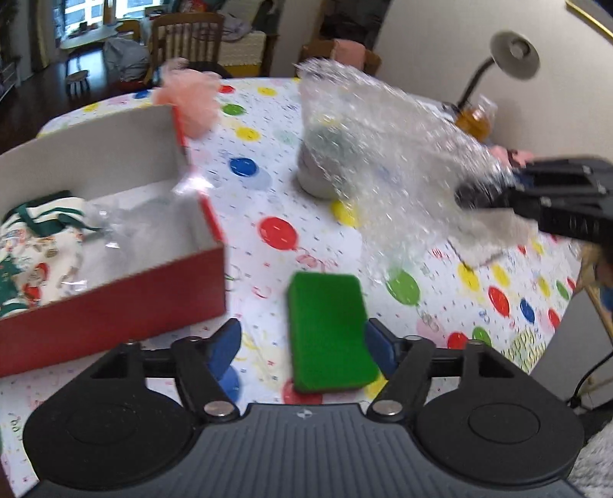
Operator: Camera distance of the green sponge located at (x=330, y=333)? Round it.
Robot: 24 cm.
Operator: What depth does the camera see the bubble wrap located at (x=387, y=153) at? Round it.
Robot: 17 cm.
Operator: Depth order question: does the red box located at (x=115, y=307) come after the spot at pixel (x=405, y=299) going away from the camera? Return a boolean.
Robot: False
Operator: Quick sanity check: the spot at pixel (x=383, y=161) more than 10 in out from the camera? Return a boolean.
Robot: False
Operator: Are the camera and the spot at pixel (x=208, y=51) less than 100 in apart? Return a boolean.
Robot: True
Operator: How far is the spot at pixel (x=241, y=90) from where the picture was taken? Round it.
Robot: 52 cm.
